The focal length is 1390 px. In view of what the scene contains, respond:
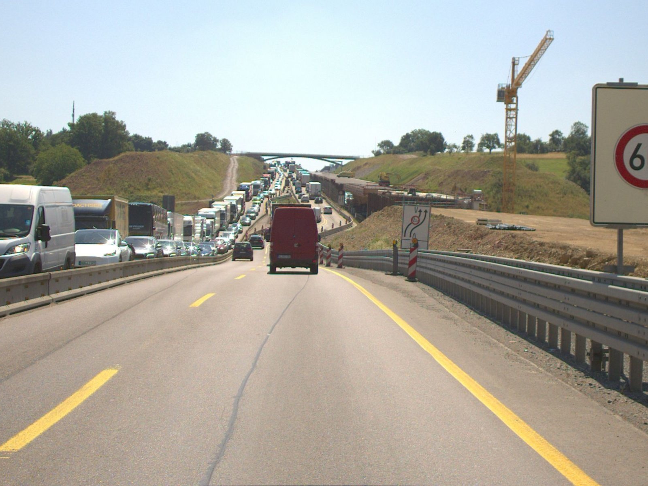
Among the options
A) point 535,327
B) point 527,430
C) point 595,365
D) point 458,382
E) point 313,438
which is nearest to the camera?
point 313,438

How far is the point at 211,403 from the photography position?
12047 mm

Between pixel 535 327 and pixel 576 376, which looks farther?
pixel 535 327

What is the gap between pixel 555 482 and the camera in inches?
339

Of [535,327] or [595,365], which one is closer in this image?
[595,365]

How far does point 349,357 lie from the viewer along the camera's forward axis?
16675 millimetres

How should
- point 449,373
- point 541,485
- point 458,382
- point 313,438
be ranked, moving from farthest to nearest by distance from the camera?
point 449,373
point 458,382
point 313,438
point 541,485

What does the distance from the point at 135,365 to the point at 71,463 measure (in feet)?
20.9

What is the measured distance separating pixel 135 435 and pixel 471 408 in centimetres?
327

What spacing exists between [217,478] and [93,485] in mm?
784

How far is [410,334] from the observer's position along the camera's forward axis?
2051 cm

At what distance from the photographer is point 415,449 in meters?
9.73

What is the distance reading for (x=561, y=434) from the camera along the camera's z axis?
1066 cm

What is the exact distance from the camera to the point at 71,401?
475 inches

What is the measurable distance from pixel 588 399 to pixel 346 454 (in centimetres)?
424

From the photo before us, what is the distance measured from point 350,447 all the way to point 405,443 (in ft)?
1.61

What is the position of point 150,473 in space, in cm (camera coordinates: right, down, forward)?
(-110, 144, 873)

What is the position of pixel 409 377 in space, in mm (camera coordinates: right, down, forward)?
(892, 1389, 14459)

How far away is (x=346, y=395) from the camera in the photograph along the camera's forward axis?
1266 centimetres

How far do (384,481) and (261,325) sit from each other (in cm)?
1314

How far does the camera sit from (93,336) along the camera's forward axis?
18915 mm

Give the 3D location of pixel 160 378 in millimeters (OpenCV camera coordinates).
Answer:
(-1625, 1345, 13827)

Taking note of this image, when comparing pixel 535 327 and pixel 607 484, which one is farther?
pixel 535 327
